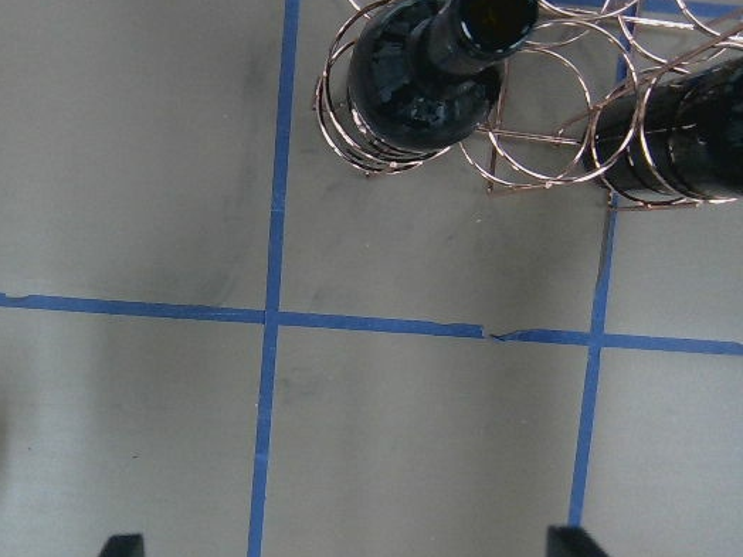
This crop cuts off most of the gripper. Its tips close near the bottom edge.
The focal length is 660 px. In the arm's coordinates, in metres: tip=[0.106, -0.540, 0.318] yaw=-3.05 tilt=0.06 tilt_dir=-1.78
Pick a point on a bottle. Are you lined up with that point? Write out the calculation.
Bottle: pixel (426, 71)
Spot straight below the gripper: (303, 365)
Gap right in the picture ≈ 0.049 m
Gap up in the picture ≈ 0.150 m
Picture right, in the arm's axes = (cos(yaw), sin(yaw)) = (cos(-3.05), sin(-3.05)) = (-0.996, -0.091)
Picture up, in the arm's axes = (-sin(yaw), cos(yaw)) = (0.091, -0.996)
Move = gap right × picture right + gap up × picture up = 0.049 × (-0.996, -0.091) + 0.150 × (0.091, -0.996) = (-0.035, -0.154) m
New position = tip + move = (0.106, -0.540) + (-0.035, -0.154) = (0.071, -0.694) m
Distance to move = √((-0.035)² + (-0.154)²) = 0.158 m
Lined up (within 0.02 m)? 0.158 ≥ 0.02, so no
